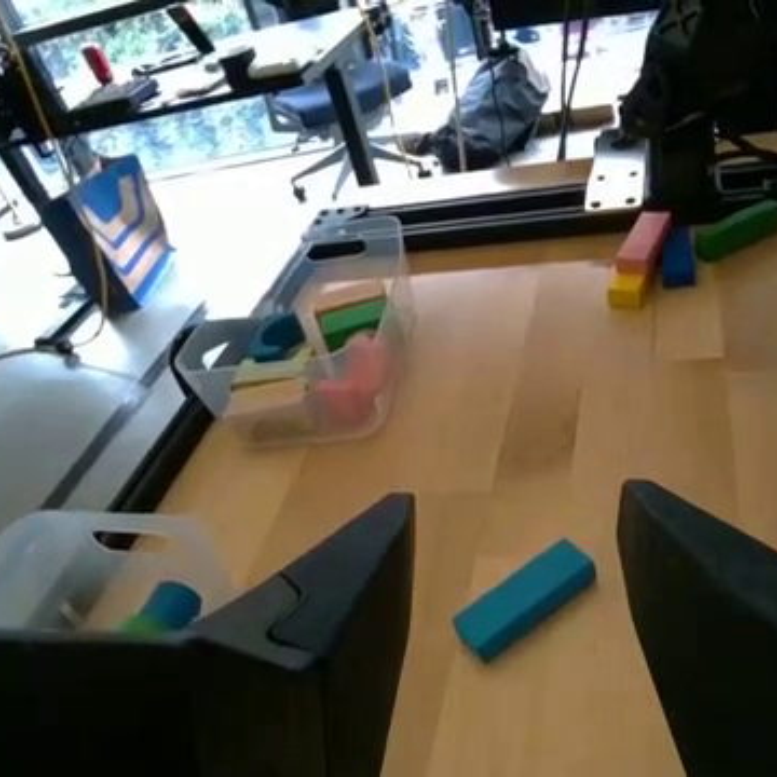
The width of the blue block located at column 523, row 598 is 1.2in.
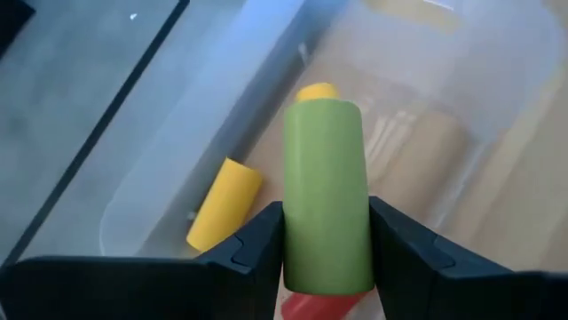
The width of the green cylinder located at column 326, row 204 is 1.0in.
